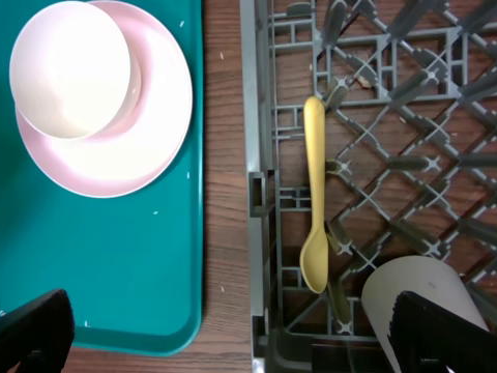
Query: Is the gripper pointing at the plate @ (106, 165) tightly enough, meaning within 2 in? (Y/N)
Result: N
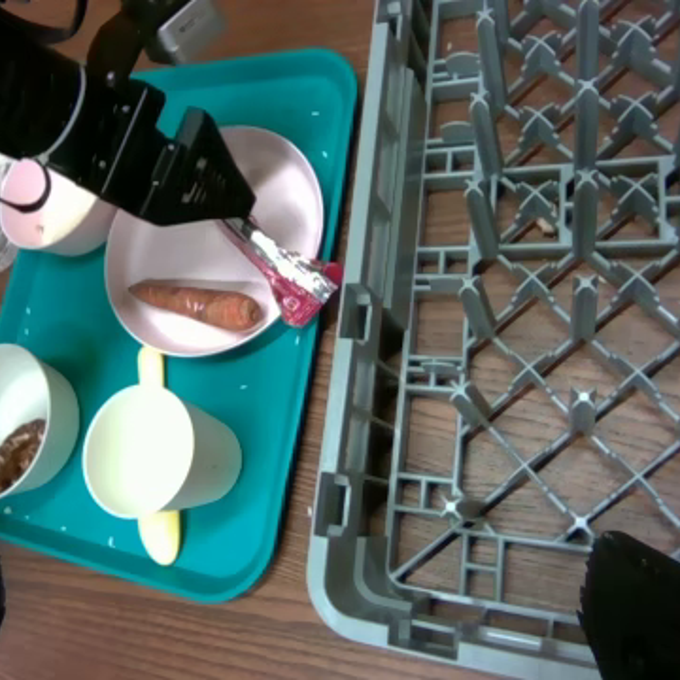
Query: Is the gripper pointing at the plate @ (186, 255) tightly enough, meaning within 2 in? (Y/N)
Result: N
